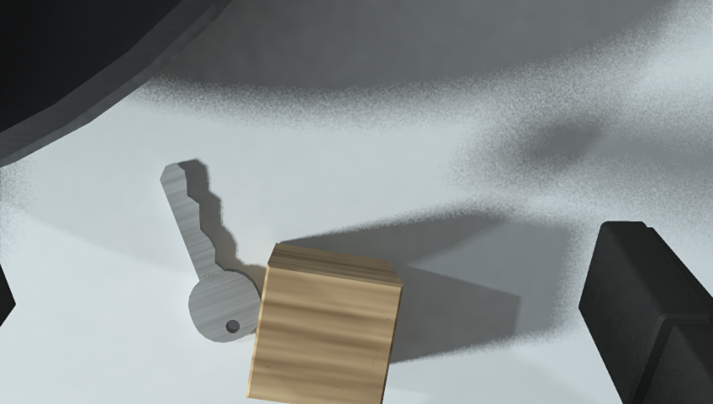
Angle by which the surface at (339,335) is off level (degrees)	0°
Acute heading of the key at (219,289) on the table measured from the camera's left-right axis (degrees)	70°
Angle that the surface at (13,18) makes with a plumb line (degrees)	56°
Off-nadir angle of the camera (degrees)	6°
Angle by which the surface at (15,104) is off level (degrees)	54°
